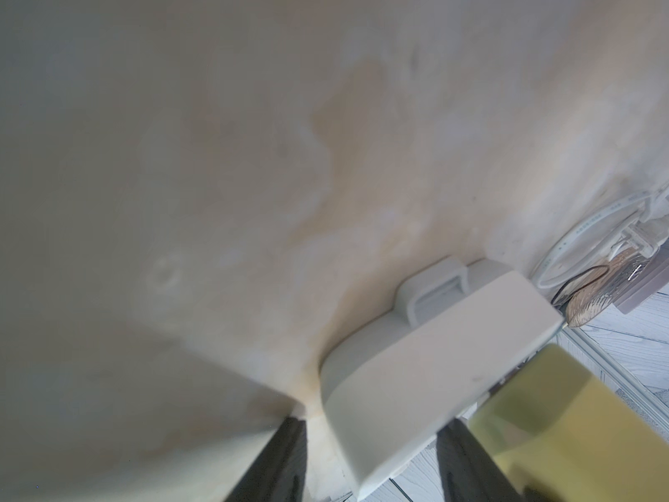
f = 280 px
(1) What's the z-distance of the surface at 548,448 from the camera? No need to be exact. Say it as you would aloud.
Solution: eight centimetres
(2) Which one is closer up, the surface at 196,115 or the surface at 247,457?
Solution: the surface at 196,115
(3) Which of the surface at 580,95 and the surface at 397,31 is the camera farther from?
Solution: the surface at 580,95
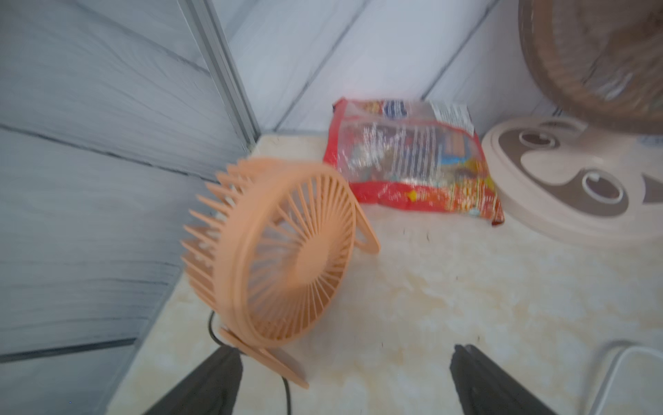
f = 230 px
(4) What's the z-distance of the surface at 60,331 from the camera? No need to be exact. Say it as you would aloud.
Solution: twenty centimetres
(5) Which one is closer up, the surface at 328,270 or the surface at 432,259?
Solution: the surface at 328,270
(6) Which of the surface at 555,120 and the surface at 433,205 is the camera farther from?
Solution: the surface at 555,120
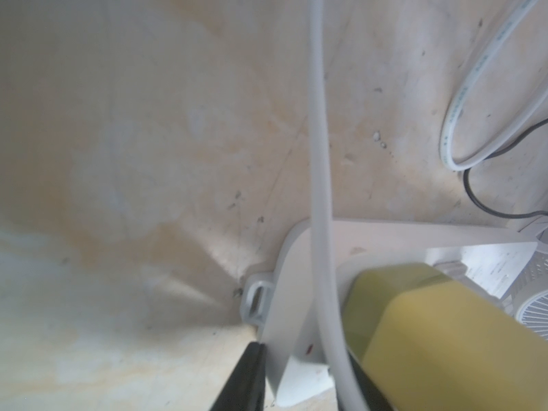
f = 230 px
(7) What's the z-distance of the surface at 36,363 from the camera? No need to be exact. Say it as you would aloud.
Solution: seven centimetres
